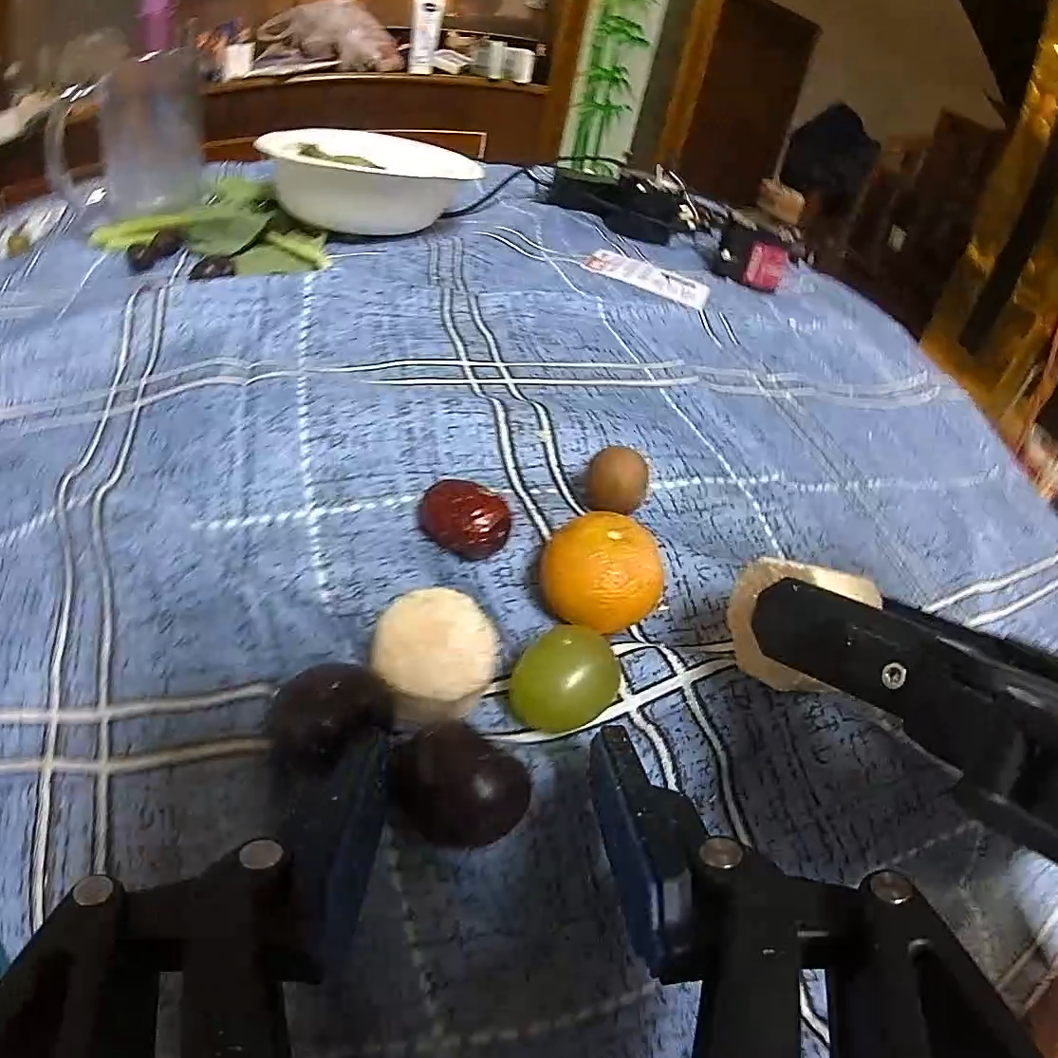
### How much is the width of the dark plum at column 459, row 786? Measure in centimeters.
2.9 centimeters

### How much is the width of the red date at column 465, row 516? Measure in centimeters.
2.8 centimeters

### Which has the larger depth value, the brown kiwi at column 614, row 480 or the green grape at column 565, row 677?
the brown kiwi

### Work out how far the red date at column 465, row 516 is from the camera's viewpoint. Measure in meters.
0.160 meters

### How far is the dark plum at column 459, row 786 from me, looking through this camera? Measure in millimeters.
107 millimeters

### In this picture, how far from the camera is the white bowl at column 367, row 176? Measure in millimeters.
262 millimeters

